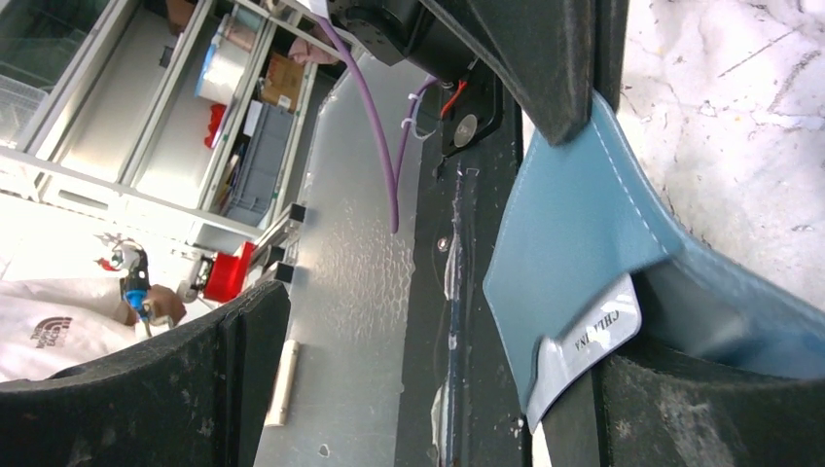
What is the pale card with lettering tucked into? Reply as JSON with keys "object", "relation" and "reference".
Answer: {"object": "pale card with lettering", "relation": "in", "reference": "blue stitched holder"}
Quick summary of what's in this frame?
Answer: A close-up from a gripper camera shows black fingers at a blue stitched holder with a pale card in it, with a workbench and metal shelving in the background.
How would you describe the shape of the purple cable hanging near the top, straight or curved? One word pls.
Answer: Curved
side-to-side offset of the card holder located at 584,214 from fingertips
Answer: 0.044 meters to the right.
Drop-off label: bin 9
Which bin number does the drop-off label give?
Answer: The drop-off label gives bin 9.
